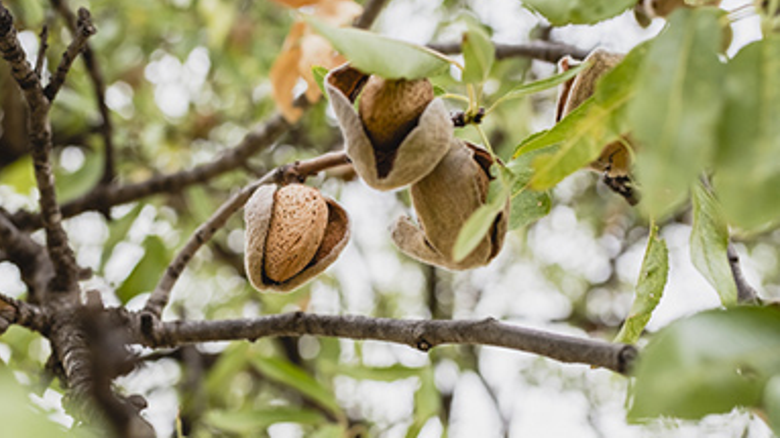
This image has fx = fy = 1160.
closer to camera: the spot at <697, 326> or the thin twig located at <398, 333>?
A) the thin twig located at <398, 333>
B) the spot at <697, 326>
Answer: B)
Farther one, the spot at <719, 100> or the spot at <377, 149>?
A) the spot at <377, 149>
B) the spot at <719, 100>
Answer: A)
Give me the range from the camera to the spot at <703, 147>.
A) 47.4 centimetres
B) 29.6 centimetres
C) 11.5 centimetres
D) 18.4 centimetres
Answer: B)
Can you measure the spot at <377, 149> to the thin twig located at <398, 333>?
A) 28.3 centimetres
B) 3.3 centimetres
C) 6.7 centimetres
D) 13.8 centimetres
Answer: C)
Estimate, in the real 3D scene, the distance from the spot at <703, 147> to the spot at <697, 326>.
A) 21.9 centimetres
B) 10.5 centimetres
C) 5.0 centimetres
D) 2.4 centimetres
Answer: C)
